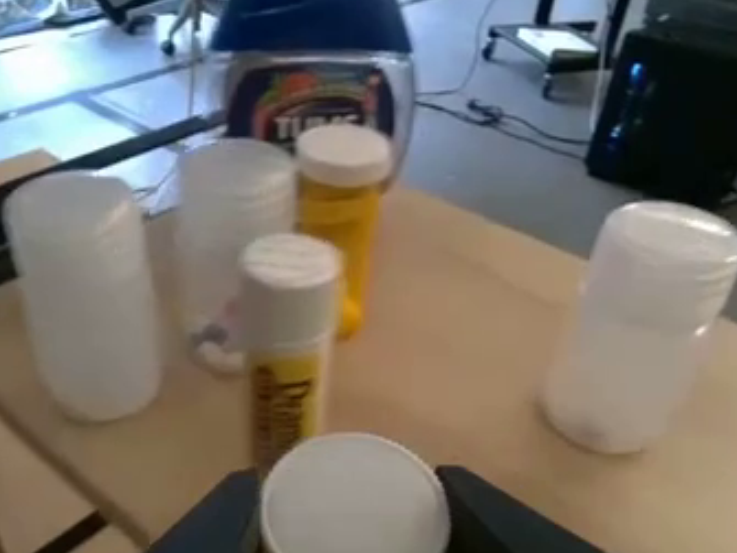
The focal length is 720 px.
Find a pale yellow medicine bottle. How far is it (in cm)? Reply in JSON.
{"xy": [353, 514], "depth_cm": 9.5}
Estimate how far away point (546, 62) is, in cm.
318.4
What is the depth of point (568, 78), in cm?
329.1
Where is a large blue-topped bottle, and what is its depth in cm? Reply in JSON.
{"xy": [309, 34], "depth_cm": 23.0}
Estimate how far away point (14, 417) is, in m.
0.202
